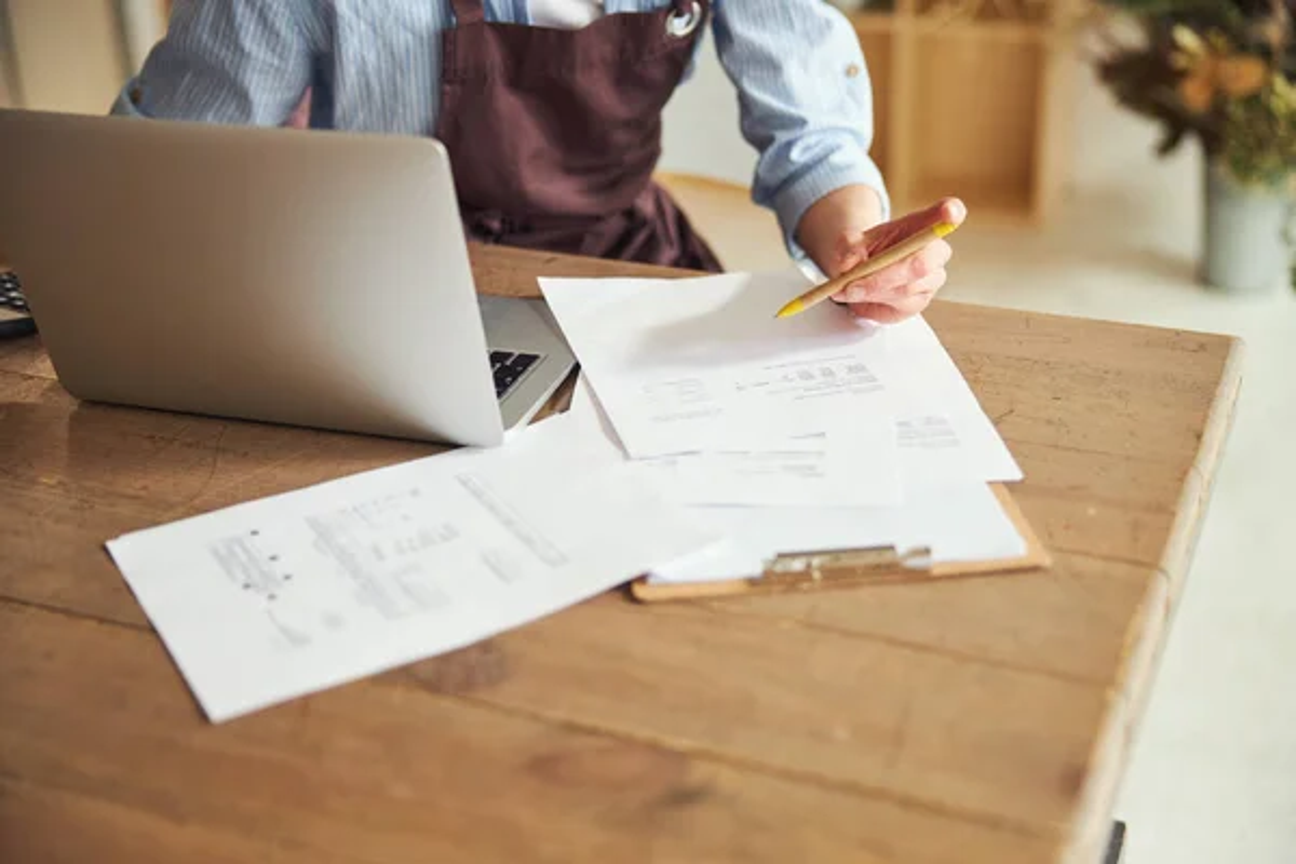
width of the wooden pen?
0.01 m
Estimate depth: the clipboard metal clip.
(A) 2.10 m
(B) 1.20 m
B
Measure the wooden pen at [867, 268] to the printed document at [394, 564], straight line.
(A) 0.36 m
(B) 0.69 m
(C) 0.19 m
A
Who's farther from the camera here, the wooden pen or the clipboard?
(A) the clipboard
(B) the wooden pen
B
Quick one: depth of the printed document at [394, 564]?
(A) 1.21 m
(B) 0.66 m
A
